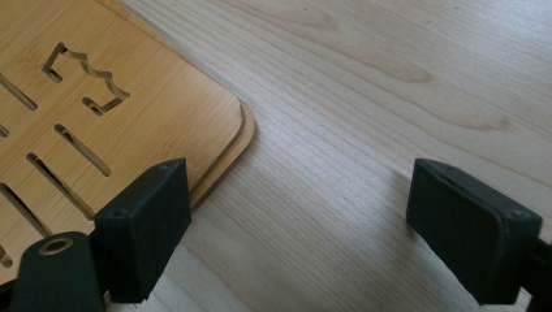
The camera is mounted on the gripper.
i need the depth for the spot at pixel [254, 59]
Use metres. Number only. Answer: 0.126
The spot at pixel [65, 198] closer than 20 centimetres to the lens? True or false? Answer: true
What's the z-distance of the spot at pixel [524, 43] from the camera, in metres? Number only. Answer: 0.115
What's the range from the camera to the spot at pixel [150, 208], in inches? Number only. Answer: 2.7
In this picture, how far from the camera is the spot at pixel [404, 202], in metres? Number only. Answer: 0.103
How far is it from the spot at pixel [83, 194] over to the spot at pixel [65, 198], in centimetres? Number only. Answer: 0.7
